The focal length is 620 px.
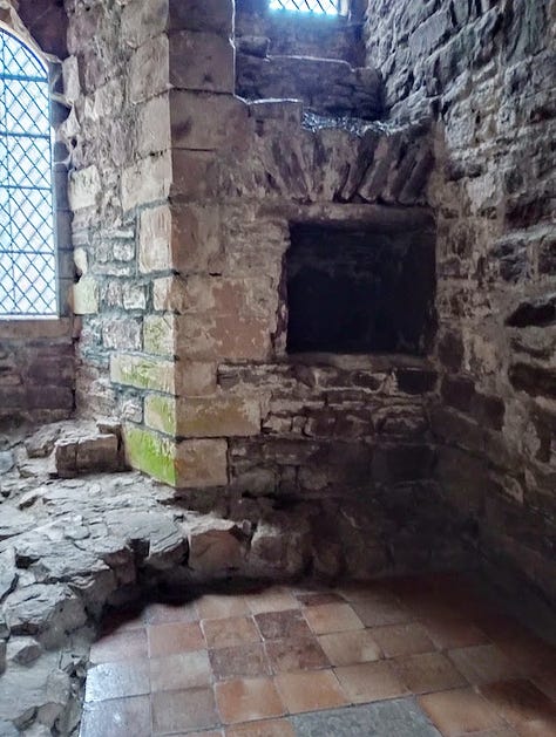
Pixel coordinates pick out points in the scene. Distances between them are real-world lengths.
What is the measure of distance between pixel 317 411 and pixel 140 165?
1616 millimetres

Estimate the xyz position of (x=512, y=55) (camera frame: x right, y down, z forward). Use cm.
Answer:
(101, -136, 266)

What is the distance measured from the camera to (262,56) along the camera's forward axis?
154 inches

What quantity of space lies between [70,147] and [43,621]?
2.91 metres

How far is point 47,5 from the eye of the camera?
12.5 feet

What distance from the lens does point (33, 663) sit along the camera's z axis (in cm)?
214

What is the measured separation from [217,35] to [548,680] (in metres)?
3.16

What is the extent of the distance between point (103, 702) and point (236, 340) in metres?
1.73

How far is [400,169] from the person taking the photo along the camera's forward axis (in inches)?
129

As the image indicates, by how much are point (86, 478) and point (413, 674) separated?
2.05m

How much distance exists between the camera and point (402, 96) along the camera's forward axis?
3.70m

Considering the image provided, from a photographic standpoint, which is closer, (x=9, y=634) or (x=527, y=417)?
(x=9, y=634)

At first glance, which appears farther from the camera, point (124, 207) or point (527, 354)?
point (124, 207)

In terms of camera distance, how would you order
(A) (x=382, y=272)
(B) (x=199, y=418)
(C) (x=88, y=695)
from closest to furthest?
1. (C) (x=88, y=695)
2. (B) (x=199, y=418)
3. (A) (x=382, y=272)

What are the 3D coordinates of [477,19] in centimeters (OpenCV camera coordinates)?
(94, -165, 290)

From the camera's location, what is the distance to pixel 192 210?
3.06 m

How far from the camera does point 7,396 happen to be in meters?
4.02

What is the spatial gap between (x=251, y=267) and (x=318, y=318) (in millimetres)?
787

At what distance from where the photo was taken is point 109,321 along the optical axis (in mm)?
3686

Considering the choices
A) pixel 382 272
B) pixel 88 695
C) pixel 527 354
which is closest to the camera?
pixel 88 695

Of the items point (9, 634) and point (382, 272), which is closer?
point (9, 634)

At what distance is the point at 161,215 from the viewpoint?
122 inches

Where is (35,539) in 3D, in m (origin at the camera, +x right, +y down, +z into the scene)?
(-1.11, 0.78, 2.81)
